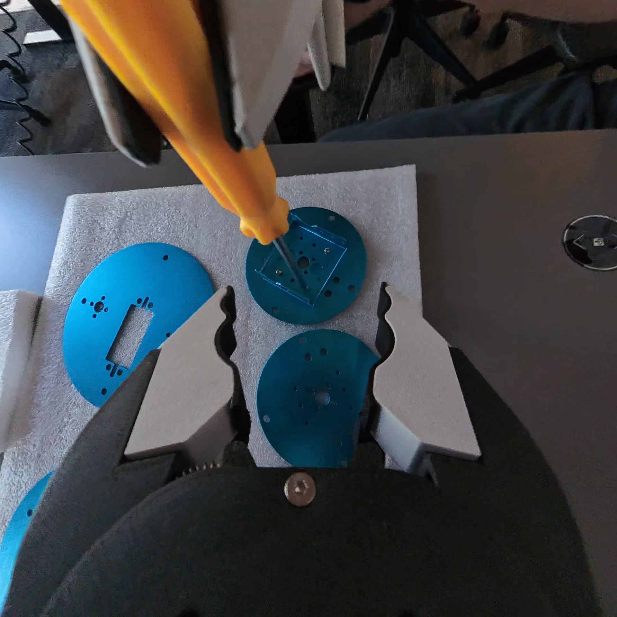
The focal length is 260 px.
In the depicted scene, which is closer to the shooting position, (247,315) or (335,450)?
(335,450)

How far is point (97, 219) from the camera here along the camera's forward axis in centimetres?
21.0

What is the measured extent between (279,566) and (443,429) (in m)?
0.046

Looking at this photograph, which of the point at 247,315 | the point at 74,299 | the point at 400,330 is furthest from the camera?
the point at 74,299

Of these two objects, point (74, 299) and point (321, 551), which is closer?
point (321, 551)

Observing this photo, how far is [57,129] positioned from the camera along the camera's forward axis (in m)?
1.269

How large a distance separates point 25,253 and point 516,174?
1.242 ft

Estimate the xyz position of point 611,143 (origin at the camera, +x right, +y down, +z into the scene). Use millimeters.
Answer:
(186, -101, 159)

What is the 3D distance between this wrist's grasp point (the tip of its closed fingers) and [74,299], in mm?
181

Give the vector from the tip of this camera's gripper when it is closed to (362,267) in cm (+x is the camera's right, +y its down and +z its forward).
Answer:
(3.4, -1.1, 0.9)

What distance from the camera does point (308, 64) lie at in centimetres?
11.9

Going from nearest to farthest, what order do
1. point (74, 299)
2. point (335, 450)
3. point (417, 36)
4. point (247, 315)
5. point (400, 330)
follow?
point (400, 330)
point (335, 450)
point (247, 315)
point (74, 299)
point (417, 36)

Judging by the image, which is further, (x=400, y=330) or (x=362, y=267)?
(x=362, y=267)

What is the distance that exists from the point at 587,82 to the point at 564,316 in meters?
0.334

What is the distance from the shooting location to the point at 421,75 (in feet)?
3.339

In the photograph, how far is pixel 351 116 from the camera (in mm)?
1033

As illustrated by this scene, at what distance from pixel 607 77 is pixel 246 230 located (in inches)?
59.79

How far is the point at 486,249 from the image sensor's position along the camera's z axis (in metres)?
0.159

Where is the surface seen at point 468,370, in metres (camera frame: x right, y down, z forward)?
(0.050, 0.019, 0.080)

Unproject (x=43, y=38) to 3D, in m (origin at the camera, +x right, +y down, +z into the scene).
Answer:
(-1.419, -1.448, 1.386)

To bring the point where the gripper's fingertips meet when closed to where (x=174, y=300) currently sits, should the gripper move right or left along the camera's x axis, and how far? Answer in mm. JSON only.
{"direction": "left", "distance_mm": 93}

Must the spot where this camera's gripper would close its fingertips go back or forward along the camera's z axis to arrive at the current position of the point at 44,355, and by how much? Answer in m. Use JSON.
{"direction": "forward", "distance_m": 0.039}

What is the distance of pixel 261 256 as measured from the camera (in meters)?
0.175

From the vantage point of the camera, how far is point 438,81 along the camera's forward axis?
3.283 feet

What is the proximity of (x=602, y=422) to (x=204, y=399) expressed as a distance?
0.191m

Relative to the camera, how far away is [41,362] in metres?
0.191

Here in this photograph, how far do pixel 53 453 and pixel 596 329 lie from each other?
1.116 ft
